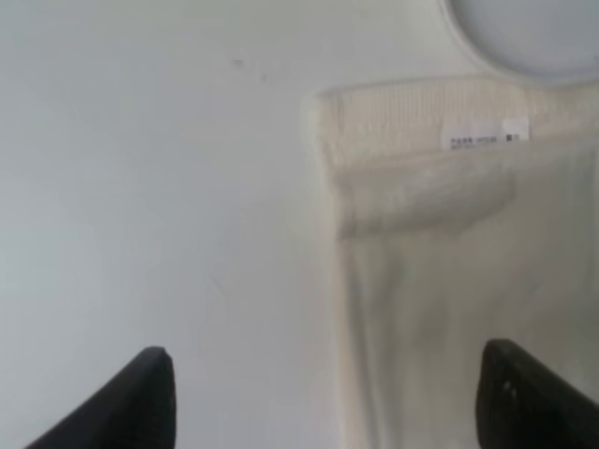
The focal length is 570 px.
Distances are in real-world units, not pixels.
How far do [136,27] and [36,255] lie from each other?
73 millimetres

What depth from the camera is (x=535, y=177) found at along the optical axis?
0.597 ft

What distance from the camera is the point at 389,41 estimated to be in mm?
169

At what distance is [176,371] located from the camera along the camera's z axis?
178 mm

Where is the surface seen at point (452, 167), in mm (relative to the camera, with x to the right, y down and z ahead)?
(46, -19, 178)

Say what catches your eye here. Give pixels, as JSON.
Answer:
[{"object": "small white tag", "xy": [485, 137]}]

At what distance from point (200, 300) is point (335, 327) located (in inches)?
1.70

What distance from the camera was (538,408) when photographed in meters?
0.096

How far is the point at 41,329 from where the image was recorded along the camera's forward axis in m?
0.173

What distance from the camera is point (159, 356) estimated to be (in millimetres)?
112

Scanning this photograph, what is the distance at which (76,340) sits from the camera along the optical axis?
174mm

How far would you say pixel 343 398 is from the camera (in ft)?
0.593

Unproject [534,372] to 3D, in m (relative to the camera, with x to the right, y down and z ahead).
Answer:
(0.041, 0.026, 0.103)

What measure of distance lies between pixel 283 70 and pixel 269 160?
26 mm

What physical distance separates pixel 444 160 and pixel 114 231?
0.103 metres
